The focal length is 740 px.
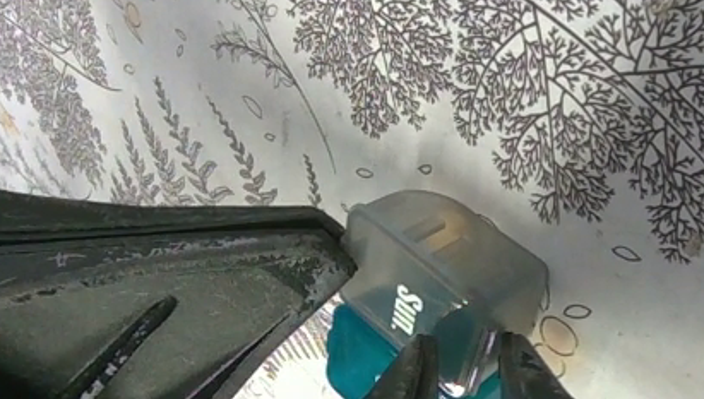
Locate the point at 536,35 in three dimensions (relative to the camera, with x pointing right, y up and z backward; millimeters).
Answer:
(33, 29, -130)

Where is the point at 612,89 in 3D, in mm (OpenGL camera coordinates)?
(44, 19, -121)

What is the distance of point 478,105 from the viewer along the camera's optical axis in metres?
0.145

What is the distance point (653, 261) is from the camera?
0.126 m

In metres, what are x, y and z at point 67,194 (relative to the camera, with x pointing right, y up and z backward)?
(-0.121, 0.001, -0.346)

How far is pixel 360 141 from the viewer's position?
178mm

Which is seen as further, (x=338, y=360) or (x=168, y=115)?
(x=168, y=115)

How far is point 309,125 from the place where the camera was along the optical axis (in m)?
0.191

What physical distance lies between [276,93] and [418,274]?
7.8cm

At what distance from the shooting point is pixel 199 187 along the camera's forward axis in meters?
0.249

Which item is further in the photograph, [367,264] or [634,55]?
[367,264]

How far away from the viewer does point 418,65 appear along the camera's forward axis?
0.155m

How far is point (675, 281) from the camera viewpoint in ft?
0.405

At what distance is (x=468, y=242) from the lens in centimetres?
14.6

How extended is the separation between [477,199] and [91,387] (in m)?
0.089

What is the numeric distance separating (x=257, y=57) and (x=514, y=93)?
0.082 m

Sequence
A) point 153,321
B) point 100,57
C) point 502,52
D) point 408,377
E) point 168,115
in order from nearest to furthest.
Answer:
point 408,377, point 502,52, point 153,321, point 168,115, point 100,57

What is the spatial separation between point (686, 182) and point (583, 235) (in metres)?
0.025

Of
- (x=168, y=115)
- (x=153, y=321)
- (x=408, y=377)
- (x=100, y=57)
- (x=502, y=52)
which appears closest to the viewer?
(x=408, y=377)

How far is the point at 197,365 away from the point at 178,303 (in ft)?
0.057

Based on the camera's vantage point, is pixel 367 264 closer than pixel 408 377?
No

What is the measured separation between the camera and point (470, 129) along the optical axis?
149 mm
